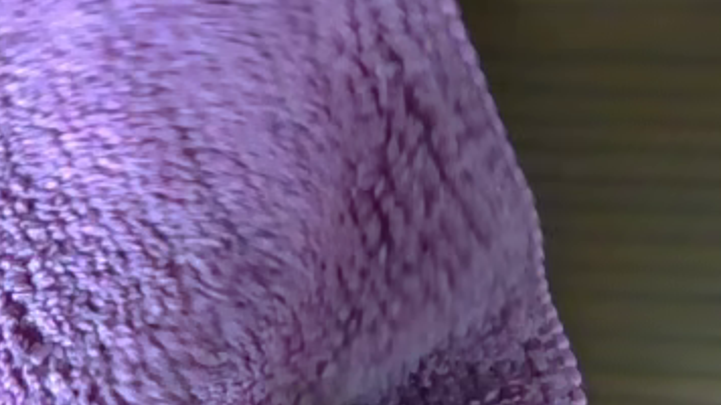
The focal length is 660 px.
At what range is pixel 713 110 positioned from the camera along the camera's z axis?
0.267 ft

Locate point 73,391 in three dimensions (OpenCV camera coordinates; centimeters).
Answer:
(-4.2, 2.8, 9.2)

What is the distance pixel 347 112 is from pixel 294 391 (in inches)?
1.53

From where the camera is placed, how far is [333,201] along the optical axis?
0.086m

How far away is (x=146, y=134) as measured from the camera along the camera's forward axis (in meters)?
0.085

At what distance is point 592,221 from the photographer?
0.280 ft

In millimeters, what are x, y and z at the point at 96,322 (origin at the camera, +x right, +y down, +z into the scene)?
(-37, 17, 90)

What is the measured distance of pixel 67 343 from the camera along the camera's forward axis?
91 millimetres

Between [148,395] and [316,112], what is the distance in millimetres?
47

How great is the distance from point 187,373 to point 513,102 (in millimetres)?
57

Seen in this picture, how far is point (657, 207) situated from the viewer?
0.277 ft

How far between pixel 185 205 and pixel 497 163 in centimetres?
4.1

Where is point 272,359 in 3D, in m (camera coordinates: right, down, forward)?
(-0.012, 0.022, 0.090)

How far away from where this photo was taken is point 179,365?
0.091 meters

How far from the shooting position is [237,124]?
0.085m

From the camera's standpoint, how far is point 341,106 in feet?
0.273

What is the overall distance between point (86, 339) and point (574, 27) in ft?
0.251
